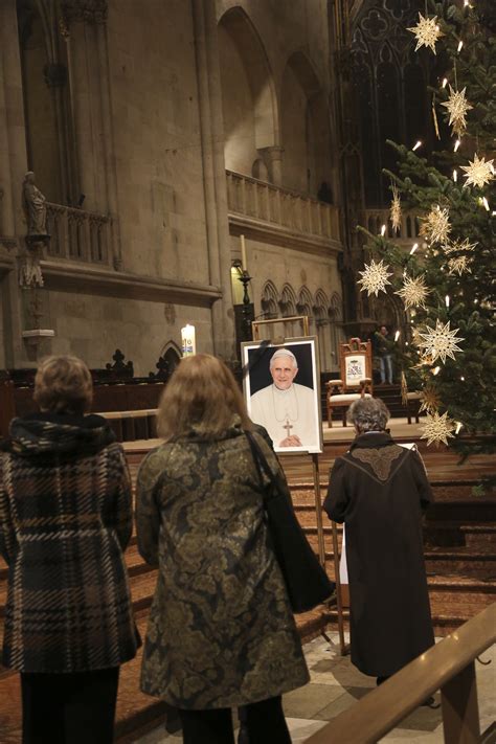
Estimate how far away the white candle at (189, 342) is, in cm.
1314.1
